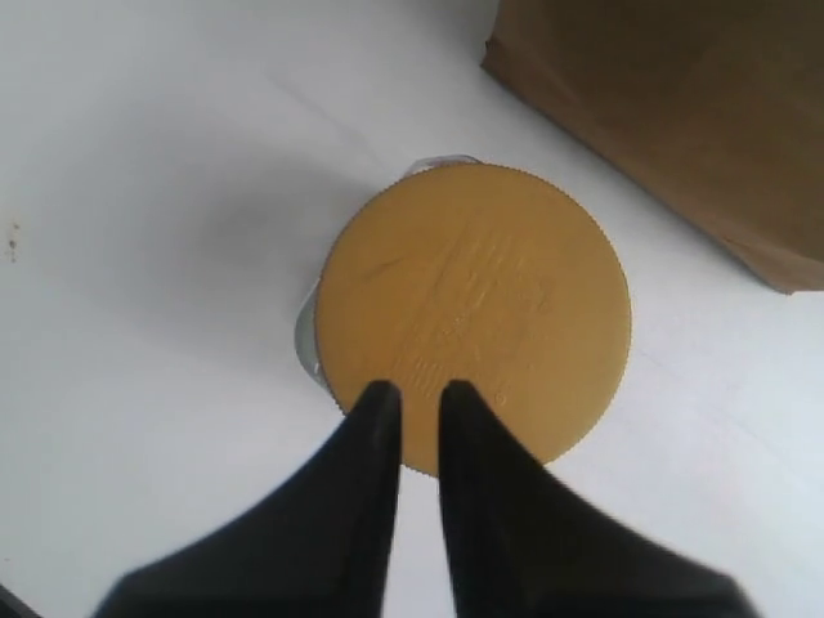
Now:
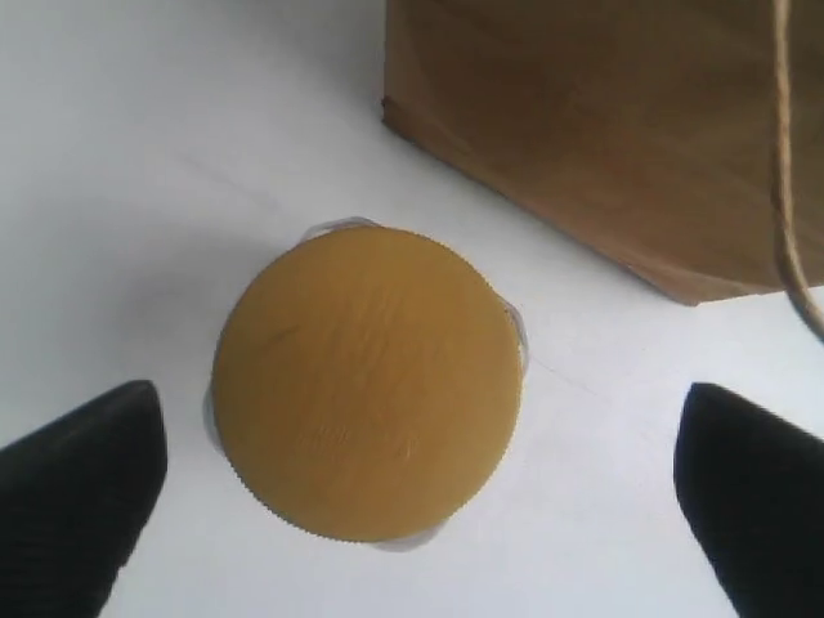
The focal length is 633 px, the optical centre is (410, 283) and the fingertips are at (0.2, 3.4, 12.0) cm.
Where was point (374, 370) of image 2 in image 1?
[479, 310]
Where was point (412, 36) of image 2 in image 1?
out of view
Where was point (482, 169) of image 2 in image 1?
[584, 123]
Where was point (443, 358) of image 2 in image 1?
[551, 306]
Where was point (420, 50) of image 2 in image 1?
out of view
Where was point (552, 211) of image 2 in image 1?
[656, 174]
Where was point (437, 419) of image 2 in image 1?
[537, 368]
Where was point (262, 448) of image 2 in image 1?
[358, 375]
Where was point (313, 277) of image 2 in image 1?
[423, 210]
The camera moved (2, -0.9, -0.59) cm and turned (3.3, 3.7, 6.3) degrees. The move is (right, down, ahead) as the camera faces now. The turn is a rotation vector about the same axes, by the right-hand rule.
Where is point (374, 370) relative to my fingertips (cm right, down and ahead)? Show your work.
In image 1: (479, 310)
Lens distortion: small
With the camera's turn undone = (479, 310) rotated by (-3.3, -3.7, -6.3) degrees = (443, 341)
Shift in x = 443 - 374 = 69 px
Pixels from centre = 443 - 410 = 33 px
Depth = (focal length * move right - pixels from centre * move ahead) / shift = (633 * 2 - 33 * (-0.59)) / 69 = (1266 - (-19.47)) / 69 = 1285.47 / 69 = 18.6 cm
Right of the camera = (x - centre x) * depth / focal length = (374 - 410) * 18.6 / 633 = -1.1 cm
Down from the camera = (y - centre y) * depth / focal length = (370 - 283) * 18.6 / 633 = 2.6 cm
Offset = (right, down, depth) - fingertips = (-1.1, 2.6, 18.6) - (0.2, 3.4, 12.0) = (-1.3, -0.8, 6.6) cm
If I closed now, would that point be between the fingertips? no
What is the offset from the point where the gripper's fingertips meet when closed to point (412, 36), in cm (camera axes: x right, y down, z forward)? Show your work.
In image 1: out of view, so can't triangulate
Depth by eye: about 25.1 cm
Right of the camera = (x - centre x) * depth / focal length = (412 - 410) * 25.1 / 633 = 0.1 cm
Down from the camera = (y - centre y) * depth / focal length = (36 - 283) * 25.1 / 633 = -9.8 cm
Offset = (right, down, depth) - fingertips = (0.1, -9.8, 25.1) - (0.2, 3.4, 12.0) = (-0.1, -13.2, 13.1) cm
If I closed now, would that point be between the fingertips? no
